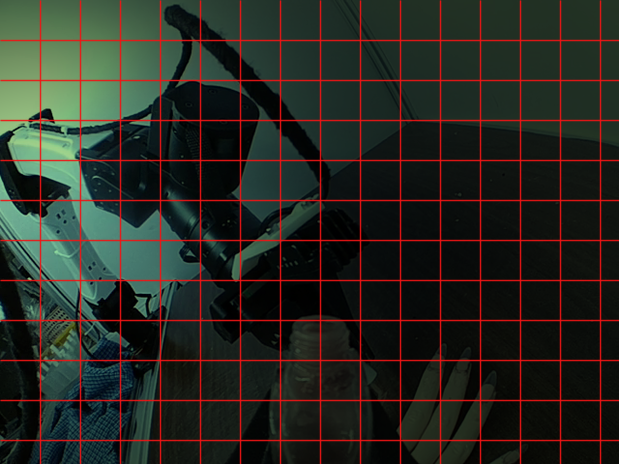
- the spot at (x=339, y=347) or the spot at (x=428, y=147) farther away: the spot at (x=428, y=147)
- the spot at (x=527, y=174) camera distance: 354 mm
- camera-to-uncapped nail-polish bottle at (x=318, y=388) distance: 67 mm
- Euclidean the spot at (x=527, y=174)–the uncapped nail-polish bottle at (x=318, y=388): 409 mm
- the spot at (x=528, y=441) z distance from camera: 149 mm
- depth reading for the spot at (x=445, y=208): 404 mm
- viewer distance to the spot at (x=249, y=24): 634 mm
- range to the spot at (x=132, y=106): 603 mm
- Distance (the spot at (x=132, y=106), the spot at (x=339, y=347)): 727 mm
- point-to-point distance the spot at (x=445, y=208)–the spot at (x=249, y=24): 587 mm
